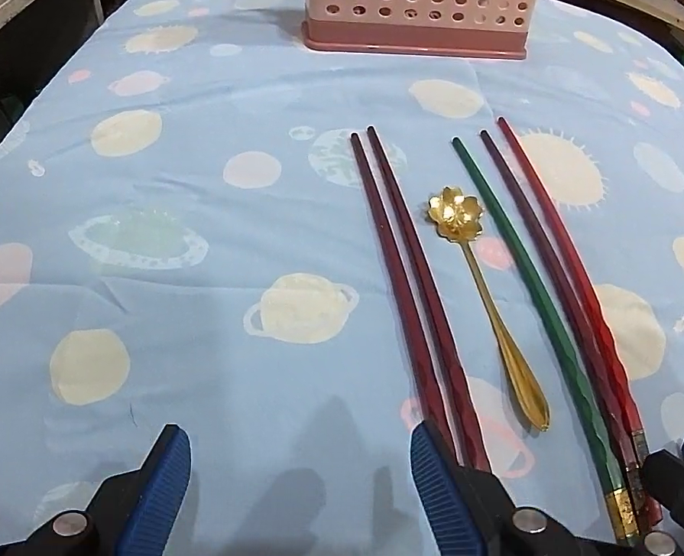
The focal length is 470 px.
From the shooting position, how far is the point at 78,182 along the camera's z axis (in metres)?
0.225

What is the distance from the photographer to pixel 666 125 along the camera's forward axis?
1.027 ft

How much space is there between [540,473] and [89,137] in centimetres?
29.5

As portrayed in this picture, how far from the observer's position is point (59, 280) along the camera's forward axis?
0.611ft

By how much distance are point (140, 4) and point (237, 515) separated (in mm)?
485

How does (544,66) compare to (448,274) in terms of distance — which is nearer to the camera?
(448,274)

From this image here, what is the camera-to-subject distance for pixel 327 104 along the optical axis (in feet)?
0.903

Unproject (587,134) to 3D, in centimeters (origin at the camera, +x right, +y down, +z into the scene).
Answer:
(16.9, -9.9, 28.1)

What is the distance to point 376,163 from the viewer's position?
24.4 centimetres

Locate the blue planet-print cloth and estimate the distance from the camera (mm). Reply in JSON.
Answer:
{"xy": [174, 238], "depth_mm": 205}

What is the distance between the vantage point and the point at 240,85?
287 mm

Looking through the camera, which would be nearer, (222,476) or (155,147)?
(222,476)

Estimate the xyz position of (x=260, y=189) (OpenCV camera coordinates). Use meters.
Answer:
(-0.039, -0.044, 0.227)

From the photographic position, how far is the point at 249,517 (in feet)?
0.449

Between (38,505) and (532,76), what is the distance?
403 millimetres

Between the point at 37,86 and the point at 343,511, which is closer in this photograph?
the point at 343,511

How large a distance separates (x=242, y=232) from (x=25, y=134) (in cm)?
18.9

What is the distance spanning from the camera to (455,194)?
0.220 metres
